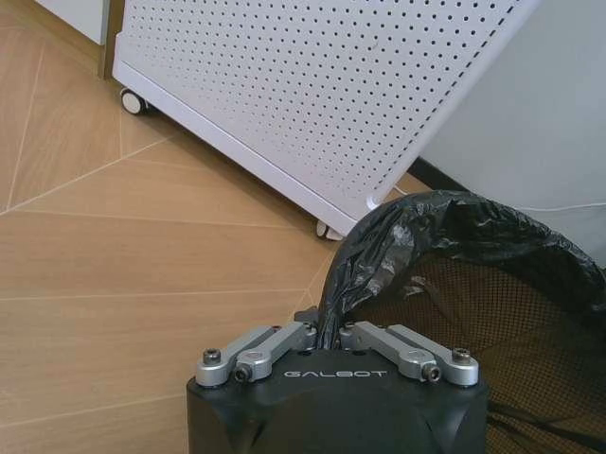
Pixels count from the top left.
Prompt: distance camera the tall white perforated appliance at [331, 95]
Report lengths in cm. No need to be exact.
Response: around 56 centimeters

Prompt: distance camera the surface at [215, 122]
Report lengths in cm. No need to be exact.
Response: around 66 centimeters

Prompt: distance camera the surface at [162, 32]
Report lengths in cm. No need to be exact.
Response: around 62 centimeters

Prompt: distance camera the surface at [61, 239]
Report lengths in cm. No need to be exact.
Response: around 50 centimeters

